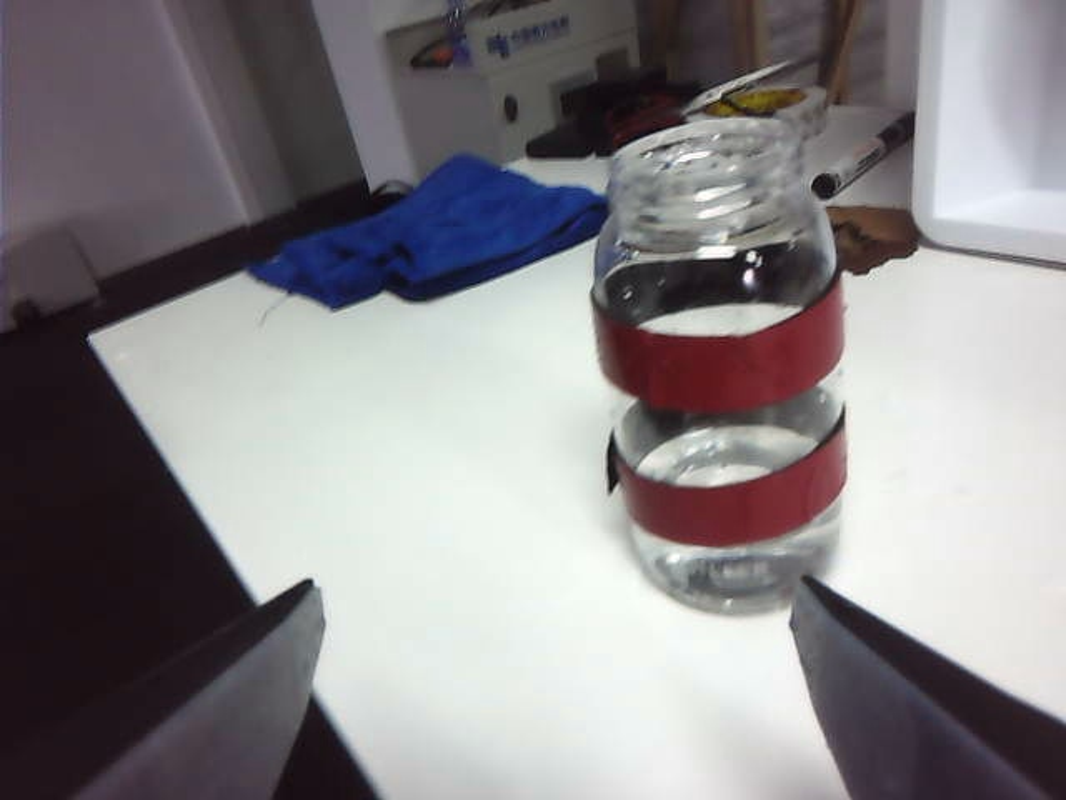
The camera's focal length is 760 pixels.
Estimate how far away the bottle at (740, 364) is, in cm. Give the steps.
True span ≈ 5.8 cm
Opposite edges: (609, 380), (841, 352)
Span in the image = √((841 - 609)² + (380 - 352)²) = 234 px
Distance = focal length × true span / span in the image = 760 × 5.8 / 234 = 18.8 cm
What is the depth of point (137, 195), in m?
3.729
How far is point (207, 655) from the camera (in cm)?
8.8
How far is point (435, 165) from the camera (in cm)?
203.9
